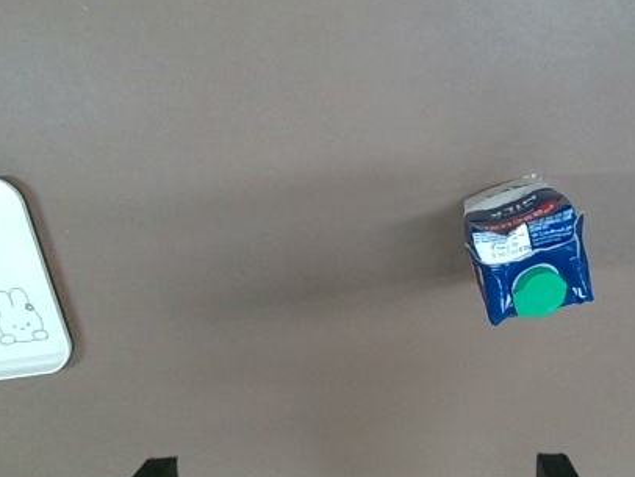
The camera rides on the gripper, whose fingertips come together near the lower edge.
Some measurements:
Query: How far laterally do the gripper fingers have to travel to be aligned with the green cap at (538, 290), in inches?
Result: Right 4.0 in.
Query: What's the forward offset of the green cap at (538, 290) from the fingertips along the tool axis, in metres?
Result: 0.214 m.
